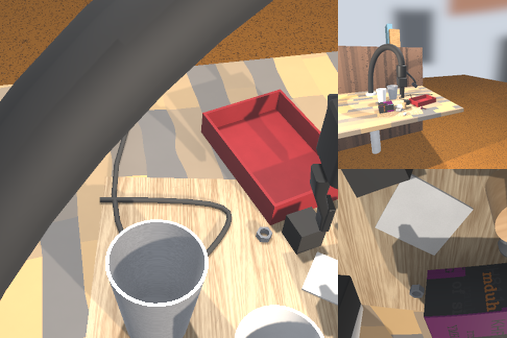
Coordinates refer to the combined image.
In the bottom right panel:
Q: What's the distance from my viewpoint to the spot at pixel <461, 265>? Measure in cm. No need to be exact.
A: 21 cm
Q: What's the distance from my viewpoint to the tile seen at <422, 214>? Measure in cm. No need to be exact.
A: 17 cm
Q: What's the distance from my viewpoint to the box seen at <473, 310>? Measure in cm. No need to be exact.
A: 17 cm
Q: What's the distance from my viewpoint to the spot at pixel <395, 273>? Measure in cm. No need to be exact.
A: 22 cm
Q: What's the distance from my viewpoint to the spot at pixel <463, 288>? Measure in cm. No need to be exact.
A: 19 cm
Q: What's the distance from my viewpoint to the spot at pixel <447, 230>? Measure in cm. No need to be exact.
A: 18 cm
